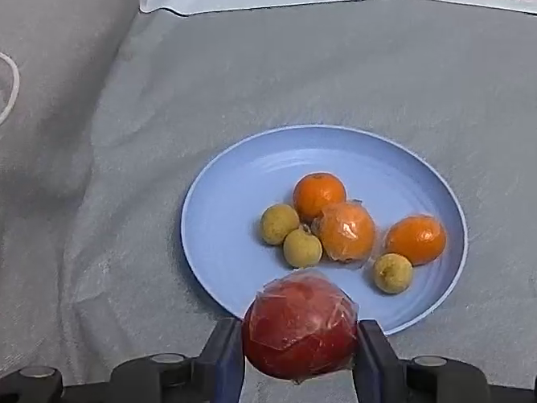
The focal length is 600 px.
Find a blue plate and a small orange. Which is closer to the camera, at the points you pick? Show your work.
Blue plate: pixel (258, 172), depth: about 46.2 cm
Small orange: pixel (419, 237), depth: about 39.8 cm
Comparison: 39.8 < 46.2
Closer: small orange
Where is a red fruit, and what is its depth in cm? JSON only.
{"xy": [298, 328], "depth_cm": 14.0}
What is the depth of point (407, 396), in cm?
10.2
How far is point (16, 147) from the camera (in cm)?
31.5
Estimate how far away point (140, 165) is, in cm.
47.4
